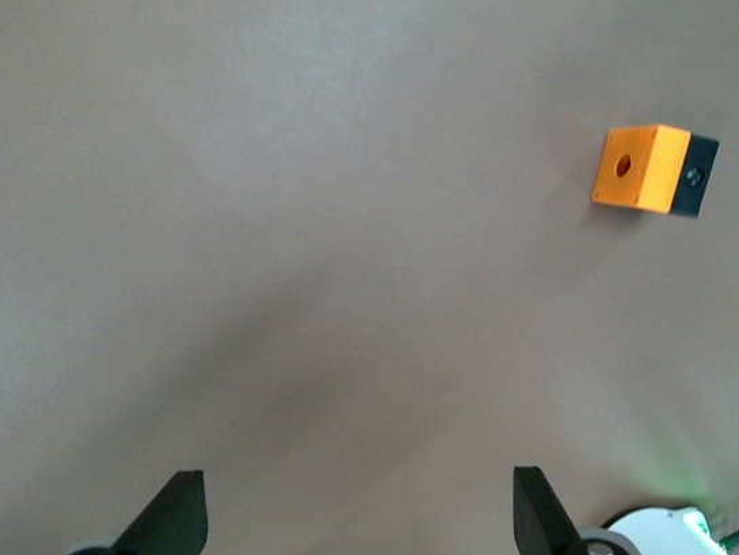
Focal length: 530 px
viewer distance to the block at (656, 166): 454 mm.
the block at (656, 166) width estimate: 95 mm.
